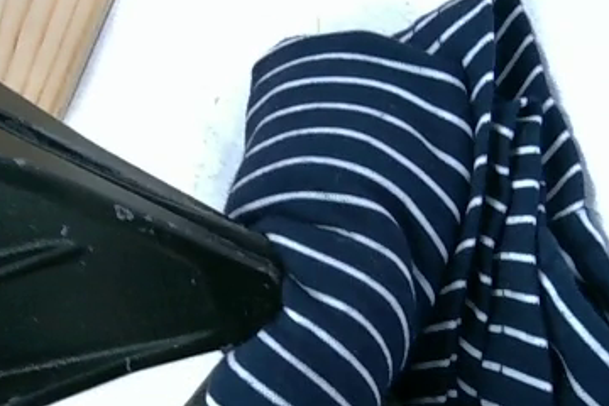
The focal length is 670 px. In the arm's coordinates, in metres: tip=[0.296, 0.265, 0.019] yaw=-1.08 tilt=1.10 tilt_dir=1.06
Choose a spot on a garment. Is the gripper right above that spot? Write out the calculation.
Garment: pixel (410, 178)
Where the gripper would land: (286, 370)
Error right in the image ~ 0.036 m
Error up in the image ~ 0.040 m
Image right, in the arm's axes = (cos(yaw), sin(yaw)) = (cos(-1.08), sin(-1.08)) = (0.471, -0.882)
Image up, in the arm's axes = (-sin(yaw), cos(yaw)) = (0.882, 0.471)
Move = error right * image right + error up * image up = 0.036 * (0.471, -0.882) + 0.040 * (0.882, 0.471) = (0.052, -0.013) m
New position = tip + move = (0.296, 0.265) + (0.052, -0.013) = (0.348, 0.252) m
Distance to move = sqrt(0.052**2 + (-0.013)**2) = 0.054 m
Lined up (within 0.02 m)? 0.054 >= 0.02, so no
